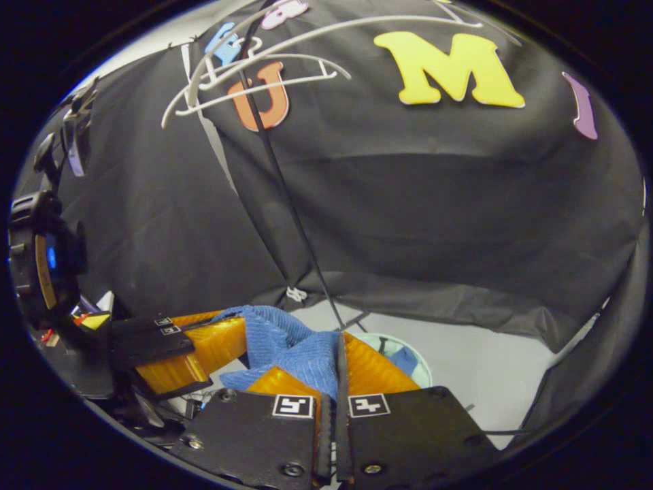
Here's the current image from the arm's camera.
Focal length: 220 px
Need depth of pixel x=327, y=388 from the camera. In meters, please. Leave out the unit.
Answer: 0.076
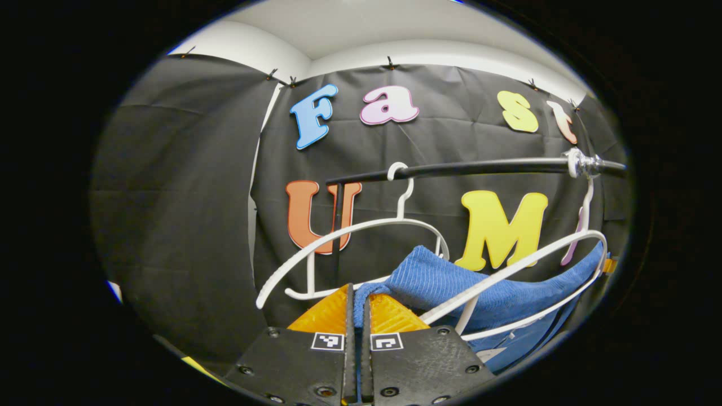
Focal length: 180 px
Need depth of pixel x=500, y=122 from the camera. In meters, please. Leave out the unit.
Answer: 0.423
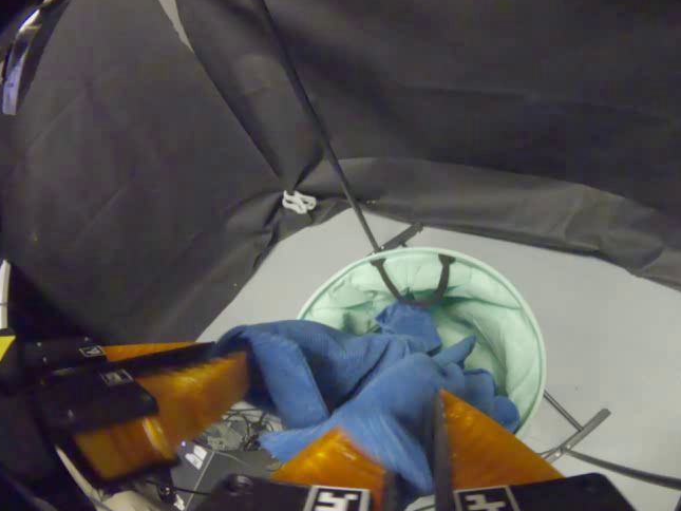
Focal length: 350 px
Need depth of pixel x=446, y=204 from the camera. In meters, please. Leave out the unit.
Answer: 0.970
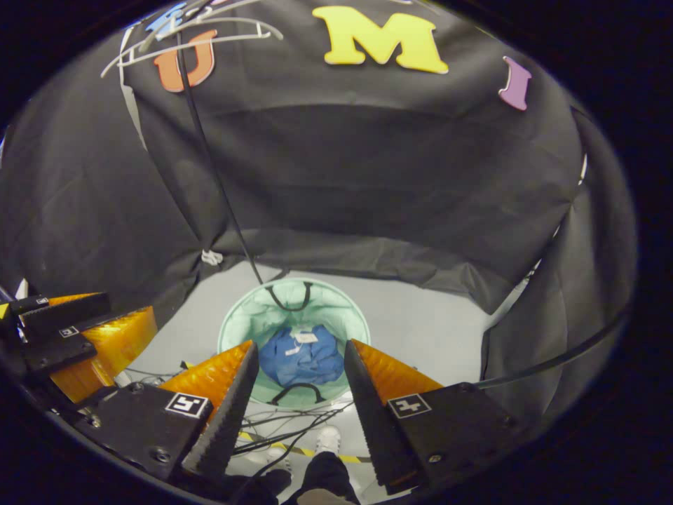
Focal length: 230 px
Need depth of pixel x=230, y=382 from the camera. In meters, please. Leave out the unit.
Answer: 0.086
